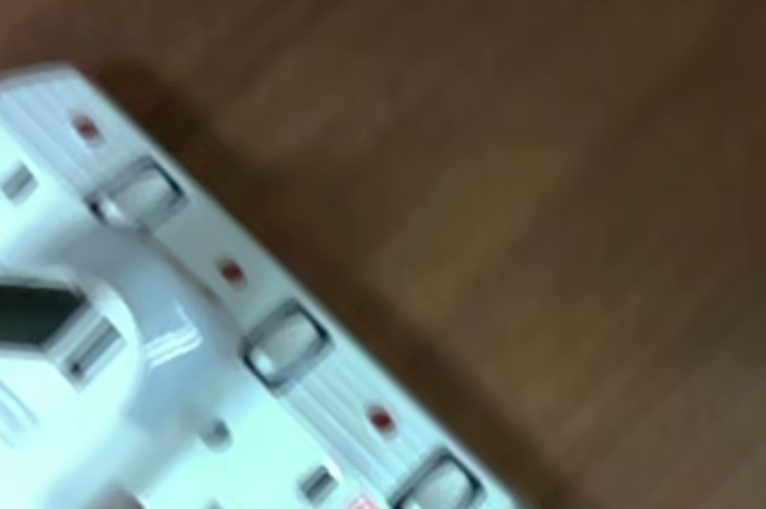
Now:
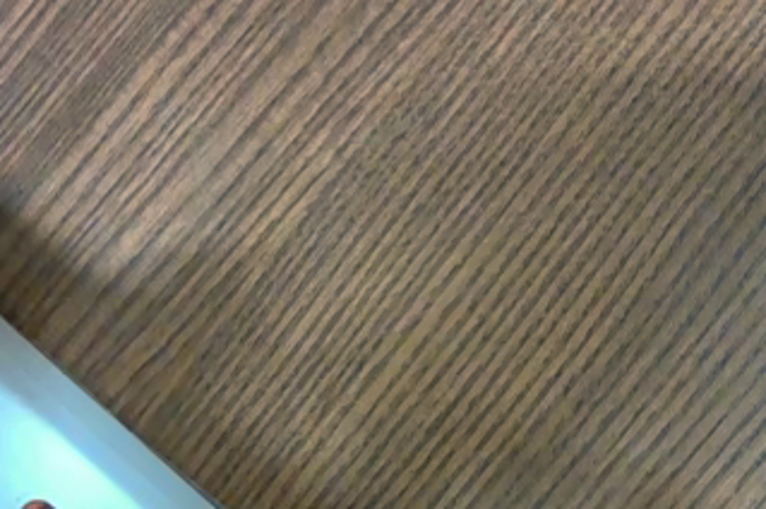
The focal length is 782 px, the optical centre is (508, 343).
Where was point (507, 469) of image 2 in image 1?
[479, 282]
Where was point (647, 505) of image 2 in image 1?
[556, 306]
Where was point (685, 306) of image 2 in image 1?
[583, 198]
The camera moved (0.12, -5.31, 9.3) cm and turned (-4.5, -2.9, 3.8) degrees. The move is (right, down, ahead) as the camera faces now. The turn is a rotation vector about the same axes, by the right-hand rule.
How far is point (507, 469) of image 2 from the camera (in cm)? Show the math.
In image 1: (479, 282)
Lens distortion: small
Corrected for the turn = (479, 282) rotated by (4.5, 2.9, -3.8) degrees = (512, 221)
Shift in y = 221 - 469 = -248 px
Pixels from centre = 221 - 343 = -122 px
Depth = (focal length × move down - pixels from centre × move ahead) / shift = (782 × (-5.31) - (-122) × 9.3) / (-248) = (-4152.42 - (-1134.6)) / (-248) = -3017.82 / (-248) = 12.2 cm
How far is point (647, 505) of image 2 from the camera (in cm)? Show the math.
In image 1: (556, 306)
Lens distortion: small
Corrected for the turn = (556, 306) rotated by (4.5, 2.9, -3.8) degrees = (592, 239)
Shift in y = 239 - 505 = -266 px
Pixels from centre = 239 - 343 = -104 px
Depth = (focal length × move down - pixels from centre × move ahead) / shift = (782 × (-5.31) - (-104) × 9.3) / (-266) = (-4152.42 - (-967.2)) / (-266) = -3185.22 / (-266) = 12.0 cm
